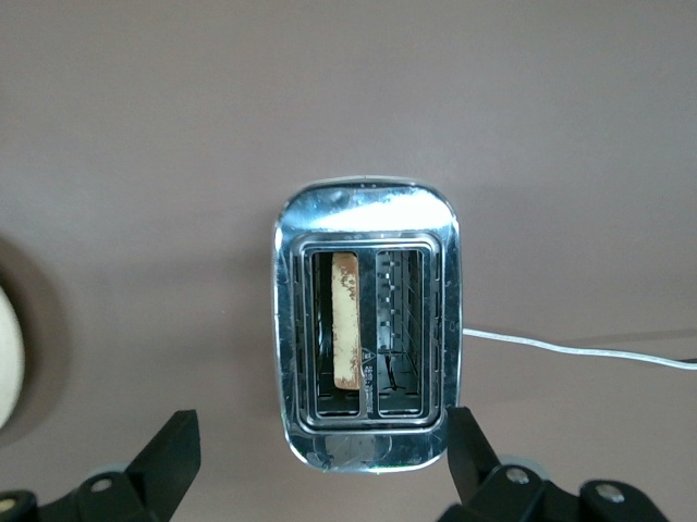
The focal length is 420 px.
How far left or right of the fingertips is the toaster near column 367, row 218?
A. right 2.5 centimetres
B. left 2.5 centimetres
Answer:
A
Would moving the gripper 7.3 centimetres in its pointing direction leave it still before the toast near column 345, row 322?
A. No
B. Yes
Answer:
B
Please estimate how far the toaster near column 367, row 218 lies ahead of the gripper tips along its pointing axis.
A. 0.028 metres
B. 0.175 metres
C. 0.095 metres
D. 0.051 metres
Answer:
B
